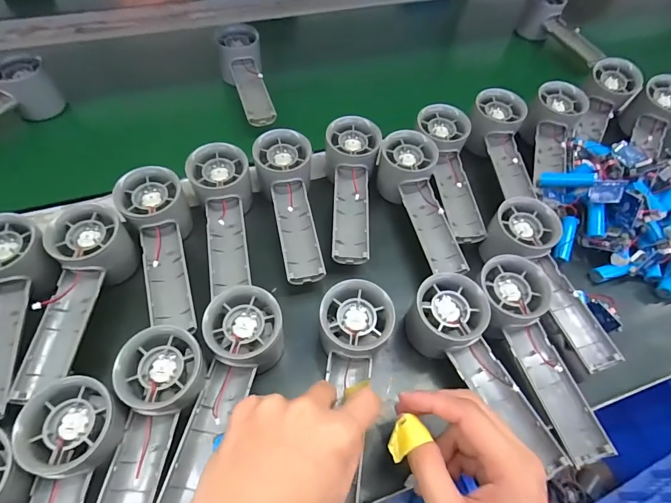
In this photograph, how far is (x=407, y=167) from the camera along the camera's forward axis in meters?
0.385

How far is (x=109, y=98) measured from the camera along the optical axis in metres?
0.495

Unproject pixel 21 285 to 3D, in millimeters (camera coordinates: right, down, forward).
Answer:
(-259, 28, 314)

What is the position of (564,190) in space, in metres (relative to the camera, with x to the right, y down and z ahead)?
(0.241, -0.064, 0.398)

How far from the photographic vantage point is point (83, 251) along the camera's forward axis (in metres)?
0.316

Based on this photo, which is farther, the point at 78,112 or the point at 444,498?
the point at 78,112

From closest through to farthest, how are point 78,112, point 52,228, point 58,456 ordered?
point 58,456
point 52,228
point 78,112

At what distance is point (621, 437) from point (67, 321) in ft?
3.402

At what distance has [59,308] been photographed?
31.0cm

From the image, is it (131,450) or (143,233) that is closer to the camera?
(131,450)

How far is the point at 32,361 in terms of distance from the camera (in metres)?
0.287

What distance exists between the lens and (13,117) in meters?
0.455

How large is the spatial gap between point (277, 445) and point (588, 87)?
1.743 ft

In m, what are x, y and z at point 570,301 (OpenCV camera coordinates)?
(0.207, 0.044, 0.334)

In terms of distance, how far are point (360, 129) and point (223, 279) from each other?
20.7 cm

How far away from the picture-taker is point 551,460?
10.66 inches

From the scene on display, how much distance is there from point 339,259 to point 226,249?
106 millimetres

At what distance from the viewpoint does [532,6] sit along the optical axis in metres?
0.584

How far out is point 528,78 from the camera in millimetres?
650

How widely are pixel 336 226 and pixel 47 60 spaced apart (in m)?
0.412

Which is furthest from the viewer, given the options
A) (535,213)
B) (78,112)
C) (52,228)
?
(78,112)

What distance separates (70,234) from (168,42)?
11.85 inches

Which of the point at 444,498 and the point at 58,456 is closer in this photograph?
the point at 444,498
